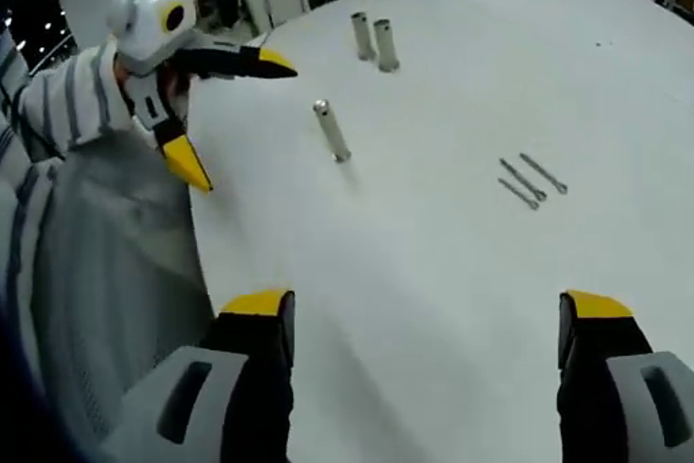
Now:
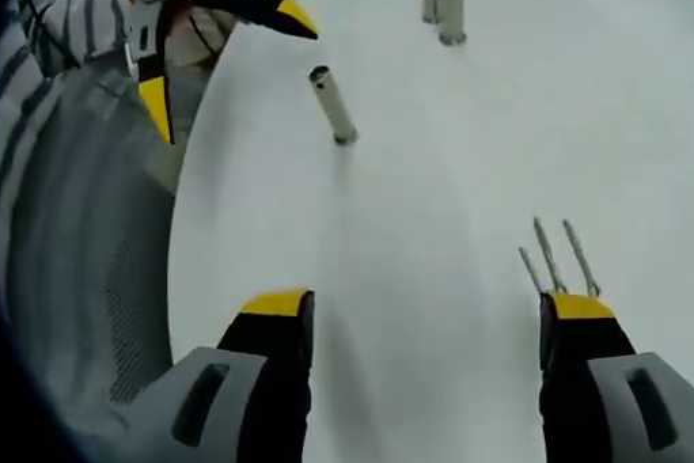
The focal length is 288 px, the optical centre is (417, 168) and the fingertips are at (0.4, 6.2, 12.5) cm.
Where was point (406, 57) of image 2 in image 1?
[361, 89]
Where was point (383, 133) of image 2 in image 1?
[372, 147]
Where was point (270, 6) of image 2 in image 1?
[252, 57]
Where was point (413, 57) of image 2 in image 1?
[364, 88]
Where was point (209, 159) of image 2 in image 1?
[224, 208]
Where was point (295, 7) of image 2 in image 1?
[273, 54]
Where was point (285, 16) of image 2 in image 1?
[267, 64]
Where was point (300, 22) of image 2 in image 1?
[282, 65]
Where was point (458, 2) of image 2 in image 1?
[388, 36]
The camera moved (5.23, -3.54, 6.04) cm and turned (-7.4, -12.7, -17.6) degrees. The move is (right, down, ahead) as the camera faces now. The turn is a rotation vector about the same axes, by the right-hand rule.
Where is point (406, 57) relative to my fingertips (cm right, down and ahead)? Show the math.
In image 1: (361, 89)
Lens distortion: small
With the camera's turn undone = (361, 89) rotated by (7.4, 12.7, 17.6) degrees = (457, 45)
Parallax in x = 457 - 406 = 51 px
Pixels from centre = 457 - 417 = 40 px
Depth = (focal length * move right - pixels from centre * move ahead) / parallax = (288 * 5.23 - 40 * 6.04) / 51 = (1506.24 - 241.6) / 51 = 1264.64 / 51 = 24.8 cm
Right of the camera ≈ -1.0 cm
Down from the camera ≈ -10.1 cm
Offset = (right, down, depth) - fingertips = (-1.0, -10.1, 24.8) - (0.4, 6.2, 12.5) = (-1.4, -16.3, 12.3) cm
If I closed now, would that point be between the fingertips? no
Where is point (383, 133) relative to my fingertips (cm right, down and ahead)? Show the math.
In image 1: (372, 147)
Lens distortion: small
With the camera's turn undone = (372, 147) rotated by (7.4, 12.7, 17.6) degrees = (449, 107)
Parallax in x = 449 - 383 = 66 px
Pixels from centre = 449 - 417 = 32 px
Depth = (focal length * move right - pixels from centre * move ahead) / parallax = (288 * 5.23 - 32 * 6.04) / 66 = (1506.24 - 193.28) / 66 = 1312.96 / 66 = 19.9 cm
Right of the camera = (x - centre x) * depth / focal length = (383 - 417) * 19.9 / 288 = -2.3 cm
Down from the camera = (y - centre y) * depth / focal length = (133 - 168) * 19.9 / 288 = -2.4 cm
Offset = (right, down, depth) - fingertips = (-2.3, -2.4, 19.9) - (0.4, 6.2, 12.5) = (-2.7, -8.6, 7.4) cm
If I closed now, would that point be between the fingertips? no
